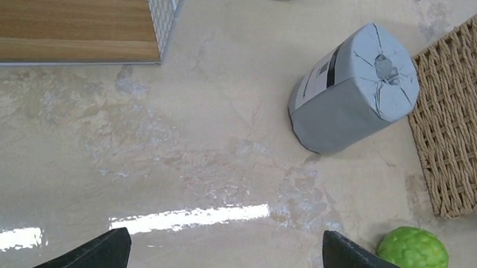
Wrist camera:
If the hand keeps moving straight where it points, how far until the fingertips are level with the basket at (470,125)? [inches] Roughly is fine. approx. 11 inches
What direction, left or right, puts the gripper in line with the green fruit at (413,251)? right
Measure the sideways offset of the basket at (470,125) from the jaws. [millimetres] 310 millimetres right
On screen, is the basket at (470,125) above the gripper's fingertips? yes
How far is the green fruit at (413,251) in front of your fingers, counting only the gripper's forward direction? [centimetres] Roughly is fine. approx. 11 centimetres
